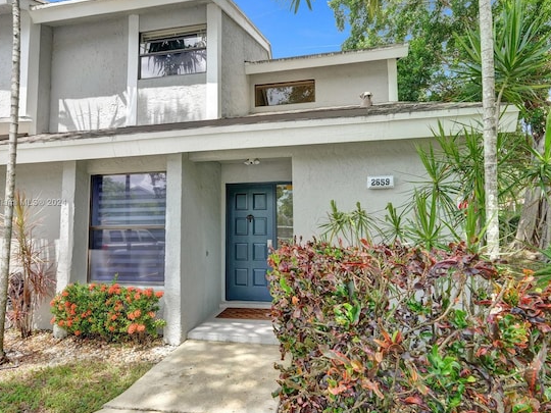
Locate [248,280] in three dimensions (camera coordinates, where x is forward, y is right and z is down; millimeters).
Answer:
(7871, -675, 1829)

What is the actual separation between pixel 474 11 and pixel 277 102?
1017 cm

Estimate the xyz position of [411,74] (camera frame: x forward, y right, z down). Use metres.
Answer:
(14.25, 5.95, -5.78)

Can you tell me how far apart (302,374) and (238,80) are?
818cm

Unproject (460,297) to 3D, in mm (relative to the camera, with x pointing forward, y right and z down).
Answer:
(1995, 1118, 549)

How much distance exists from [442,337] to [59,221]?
292 inches

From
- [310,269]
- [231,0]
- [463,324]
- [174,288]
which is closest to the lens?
[463,324]

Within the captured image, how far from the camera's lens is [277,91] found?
9.69 meters

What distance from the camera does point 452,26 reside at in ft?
45.5

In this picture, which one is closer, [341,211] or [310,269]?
[310,269]

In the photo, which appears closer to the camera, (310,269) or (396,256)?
(396,256)

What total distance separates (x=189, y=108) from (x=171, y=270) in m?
4.01

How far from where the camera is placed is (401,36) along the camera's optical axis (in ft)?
49.9

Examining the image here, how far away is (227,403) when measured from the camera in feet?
13.0

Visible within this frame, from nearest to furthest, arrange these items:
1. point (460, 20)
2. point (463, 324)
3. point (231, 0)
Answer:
point (463, 324) < point (231, 0) < point (460, 20)

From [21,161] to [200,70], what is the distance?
4367 mm

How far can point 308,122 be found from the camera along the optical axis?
17.8 feet

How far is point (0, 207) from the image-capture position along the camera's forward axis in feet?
23.1

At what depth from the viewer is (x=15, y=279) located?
20.7ft

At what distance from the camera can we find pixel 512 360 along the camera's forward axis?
170 cm

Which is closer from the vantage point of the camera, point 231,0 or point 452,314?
point 452,314

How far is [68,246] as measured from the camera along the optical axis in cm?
626

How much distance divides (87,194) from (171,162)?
2.18 metres
